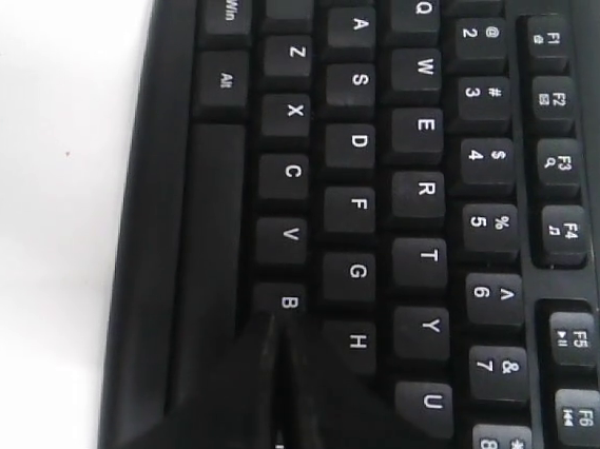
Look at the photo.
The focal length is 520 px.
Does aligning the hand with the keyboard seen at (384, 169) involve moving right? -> Yes
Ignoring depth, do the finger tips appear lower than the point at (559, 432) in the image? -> No
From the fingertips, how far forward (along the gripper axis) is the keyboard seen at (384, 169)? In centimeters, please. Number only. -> 4.7
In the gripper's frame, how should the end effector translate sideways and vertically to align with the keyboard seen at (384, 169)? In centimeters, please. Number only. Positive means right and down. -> 3.1, -3.8
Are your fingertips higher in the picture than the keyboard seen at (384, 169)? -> No
